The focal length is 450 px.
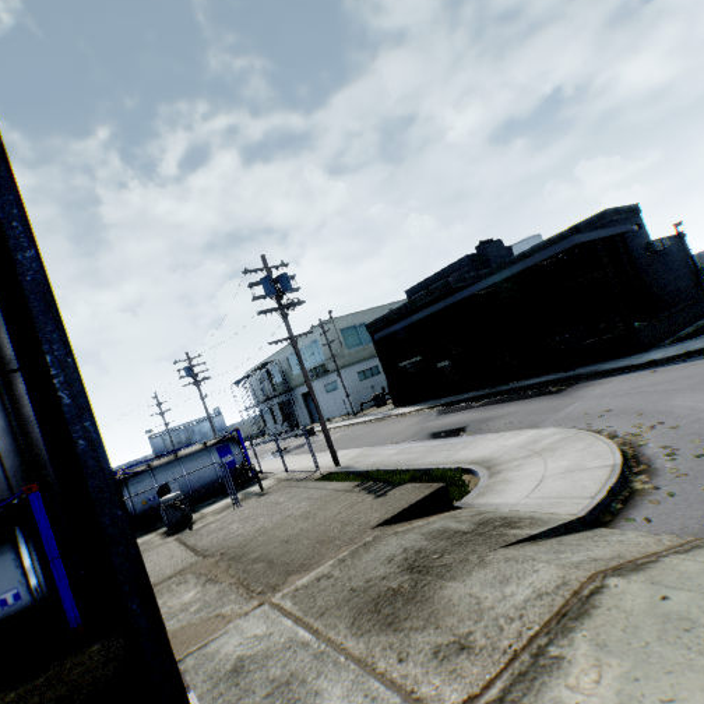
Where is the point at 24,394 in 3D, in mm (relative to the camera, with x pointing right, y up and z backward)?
(-8659, -1129, -11555)

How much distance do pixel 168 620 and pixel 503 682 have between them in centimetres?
615

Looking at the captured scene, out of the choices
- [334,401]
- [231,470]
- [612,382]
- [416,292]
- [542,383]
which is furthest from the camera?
[334,401]

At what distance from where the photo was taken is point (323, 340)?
46.2 metres

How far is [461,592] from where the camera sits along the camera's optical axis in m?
5.25

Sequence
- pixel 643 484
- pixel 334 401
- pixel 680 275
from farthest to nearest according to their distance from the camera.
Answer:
pixel 334 401 > pixel 680 275 > pixel 643 484

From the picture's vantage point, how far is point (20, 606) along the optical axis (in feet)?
27.1

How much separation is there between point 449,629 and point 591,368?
19499 mm

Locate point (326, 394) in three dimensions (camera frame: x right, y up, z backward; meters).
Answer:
(-2.91, -4.72, -49.09)

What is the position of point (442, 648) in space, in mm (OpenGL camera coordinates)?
(883, -2931, -4388)

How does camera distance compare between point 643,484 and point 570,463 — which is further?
point 570,463

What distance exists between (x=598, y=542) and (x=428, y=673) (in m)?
3.31

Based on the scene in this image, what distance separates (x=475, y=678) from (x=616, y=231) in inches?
920

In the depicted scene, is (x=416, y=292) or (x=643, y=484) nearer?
(x=643, y=484)

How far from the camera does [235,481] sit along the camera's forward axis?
24.8 m

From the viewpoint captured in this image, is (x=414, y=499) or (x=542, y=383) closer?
(x=414, y=499)

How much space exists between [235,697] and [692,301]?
29085 millimetres

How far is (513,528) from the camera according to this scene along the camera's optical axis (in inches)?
277

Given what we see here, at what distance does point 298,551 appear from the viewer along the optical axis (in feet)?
28.7

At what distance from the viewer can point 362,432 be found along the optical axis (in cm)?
3005

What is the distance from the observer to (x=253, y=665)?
17.2 feet

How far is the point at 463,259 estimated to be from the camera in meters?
31.0

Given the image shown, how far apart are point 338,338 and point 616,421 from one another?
3481 centimetres
